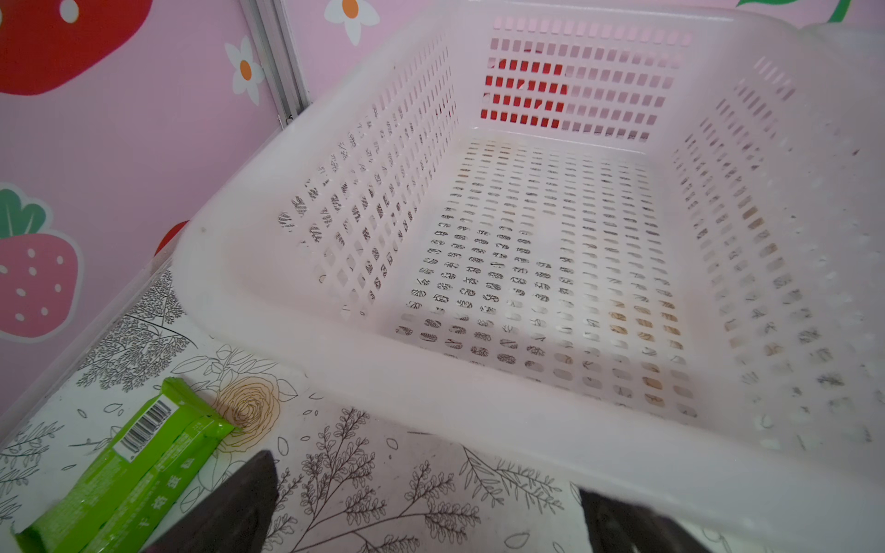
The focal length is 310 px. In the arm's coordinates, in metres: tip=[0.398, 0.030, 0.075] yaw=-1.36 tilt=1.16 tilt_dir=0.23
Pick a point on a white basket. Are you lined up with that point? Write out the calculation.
White basket: pixel (478, 397)
Going straight down, the gripper lands at: (431, 504)
Gap right in the image ≈ 0.012 m
Gap up in the image ≈ 0.005 m
Image right, in the arm's axes = (cos(yaw), sin(yaw)) = (cos(-1.36), sin(-1.36)) = (0.209, -0.978)
Image up, in the arm's axes = (-sin(yaw), cos(yaw)) = (0.978, 0.209)
Move = gap right × image right + gap up × image up = 0.012 × (0.209, -0.978) + 0.005 × (0.978, 0.209) = (0.007, -0.011) m
Goal = tip + move = (0.398, 0.030) + (0.007, -0.011) = (0.405, 0.019) m
Length of the move = √(0.007² + (-0.011)²) = 0.013 m
Lined up (within 0.02 m)? 0.013 < 0.02, so yes
